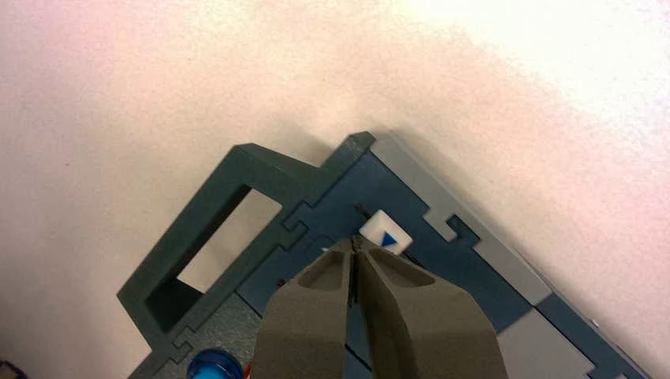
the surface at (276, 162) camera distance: 0.163 m
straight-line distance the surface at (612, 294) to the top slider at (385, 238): 0.180 m
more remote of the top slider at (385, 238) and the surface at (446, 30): The surface at (446, 30)
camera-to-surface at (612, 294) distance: 0.219 m
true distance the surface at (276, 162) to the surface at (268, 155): 0.007 m
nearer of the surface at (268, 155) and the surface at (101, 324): The surface at (268, 155)
